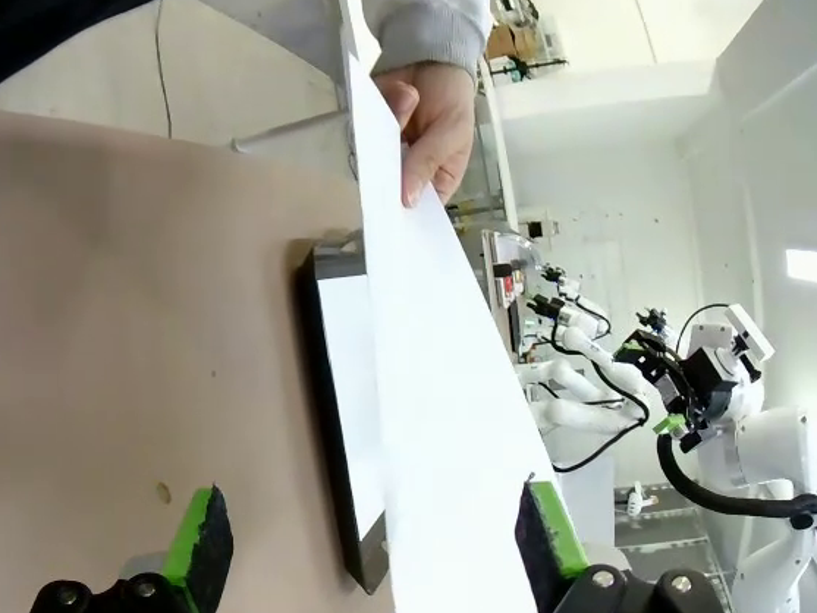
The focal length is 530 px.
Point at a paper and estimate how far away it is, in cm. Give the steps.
Pixel: (343, 296)
Edge pixels: (342, 277), (370, 527)
Span in the image = √((370 - 342)² + (527 - 277)²) = 252 px
Actual span ≈ 29.8 cm
Depth = focal length · actual span / span in the image = 530 · 29.8 / 252 = 62.7 cm
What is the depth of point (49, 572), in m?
0.227
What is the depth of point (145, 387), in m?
0.319
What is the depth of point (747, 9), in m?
2.818
